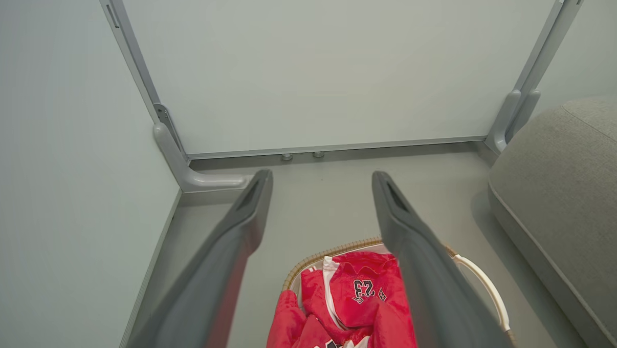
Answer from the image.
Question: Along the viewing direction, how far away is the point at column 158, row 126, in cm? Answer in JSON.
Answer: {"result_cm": 50.3}

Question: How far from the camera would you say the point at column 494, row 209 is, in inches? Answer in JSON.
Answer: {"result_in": 22.1}

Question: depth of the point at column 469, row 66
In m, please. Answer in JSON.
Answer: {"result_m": 0.617}

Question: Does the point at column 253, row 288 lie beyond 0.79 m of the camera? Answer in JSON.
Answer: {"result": false}

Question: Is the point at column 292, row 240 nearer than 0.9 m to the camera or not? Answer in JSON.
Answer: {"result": true}

